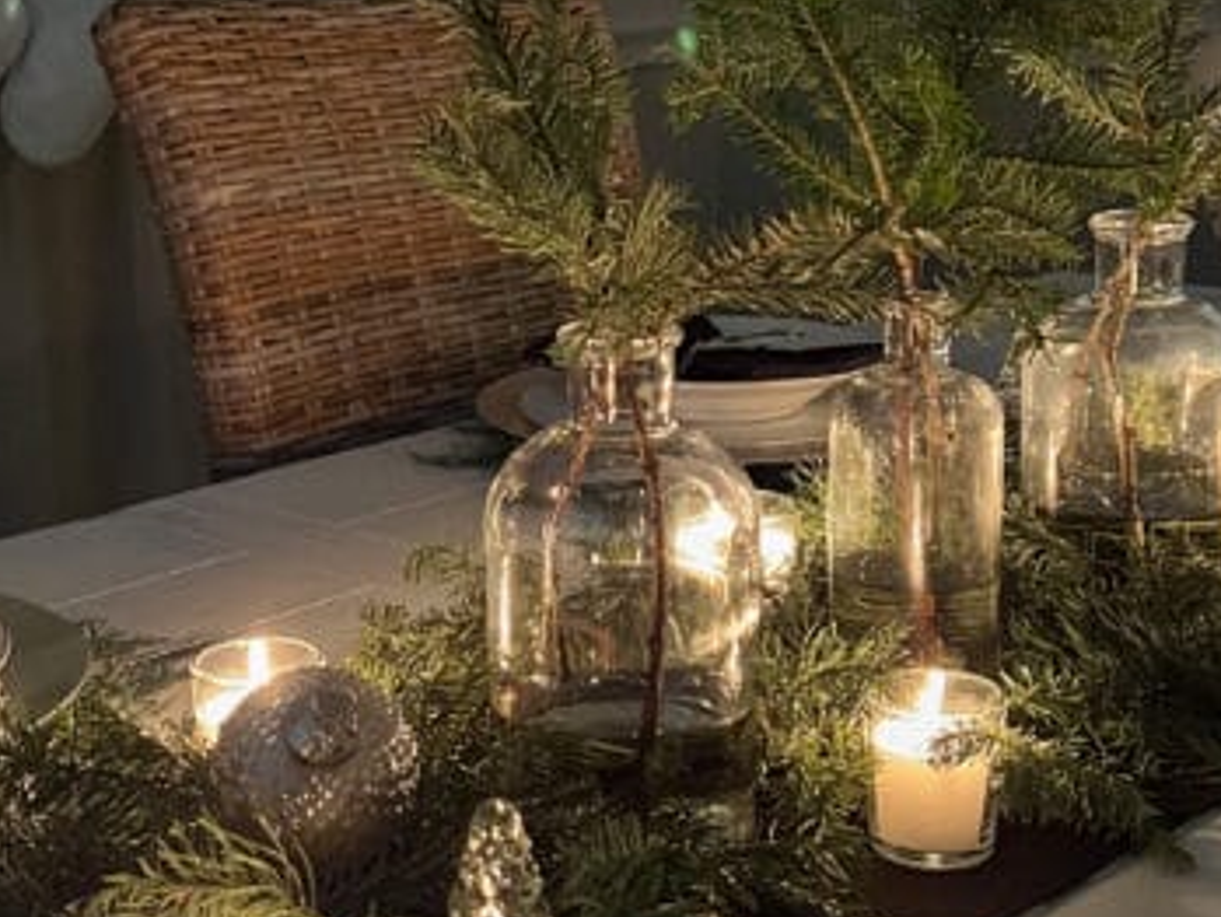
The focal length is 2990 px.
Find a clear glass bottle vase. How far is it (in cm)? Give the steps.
Location: (624, 572)
Endpoints: (603, 337), (641, 768)
Span in the image = √((641 − 603)² + (768 − 337)²) = 433 px
Actual span ≈ 15.5 cm
Distance = focal length × actual span ÷ span in the image = 2990 × 15.5 ÷ 433 = 107.0 cm
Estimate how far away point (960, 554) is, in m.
1.156
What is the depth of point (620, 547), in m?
1.073
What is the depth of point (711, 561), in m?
1.066
